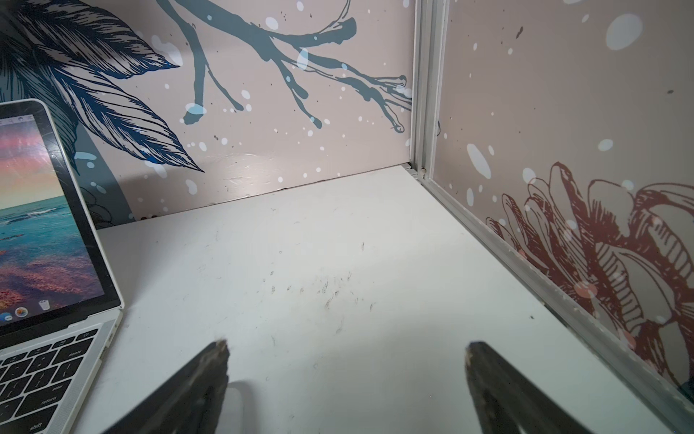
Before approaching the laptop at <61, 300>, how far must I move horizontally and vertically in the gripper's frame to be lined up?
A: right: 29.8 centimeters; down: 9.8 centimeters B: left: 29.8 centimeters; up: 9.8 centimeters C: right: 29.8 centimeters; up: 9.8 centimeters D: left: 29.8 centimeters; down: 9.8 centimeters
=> D
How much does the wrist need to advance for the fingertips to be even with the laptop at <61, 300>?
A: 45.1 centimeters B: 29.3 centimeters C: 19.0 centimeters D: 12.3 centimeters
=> D
